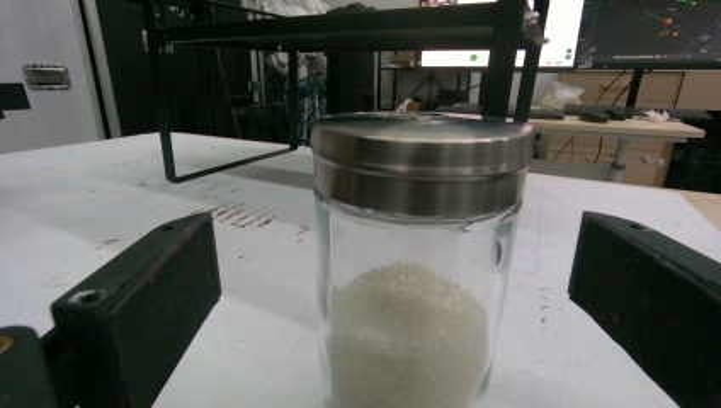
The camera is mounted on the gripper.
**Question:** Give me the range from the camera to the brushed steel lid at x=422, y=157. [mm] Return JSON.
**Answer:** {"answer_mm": 63}

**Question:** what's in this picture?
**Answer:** a glass jar of white grains with a metal lid sits on a white table between two black gripper fingers, with a black rack and some monitors behind it.

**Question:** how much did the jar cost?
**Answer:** i can't tell the jar's price from the photo.

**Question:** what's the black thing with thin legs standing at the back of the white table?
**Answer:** it looks like a black metal rack or stand.

